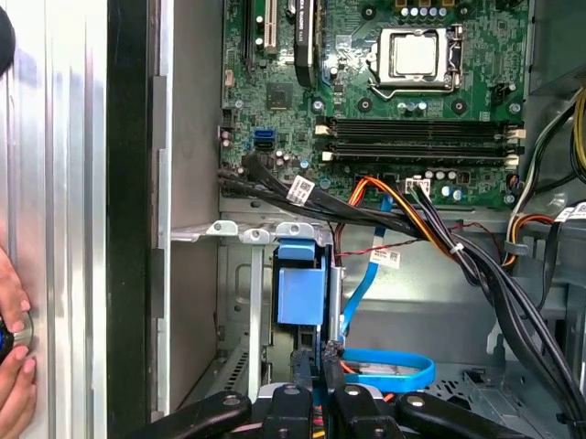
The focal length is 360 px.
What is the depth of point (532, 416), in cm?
25.7
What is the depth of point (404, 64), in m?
0.287
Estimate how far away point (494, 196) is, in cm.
29.1
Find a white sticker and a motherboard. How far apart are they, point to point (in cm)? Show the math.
White sticker: pixel (302, 187), depth: about 23.2 cm
Motherboard: pixel (399, 91), depth: about 29.1 cm
Gap across the image: about 11.6 cm
Depth gap = 29.1 - 23.2 = 5.9 cm
Total distance = sqrt(gap across the image^2 + depth gap^2) = sqrt(11.6^2 + 5.9^2) = 13.0 cm
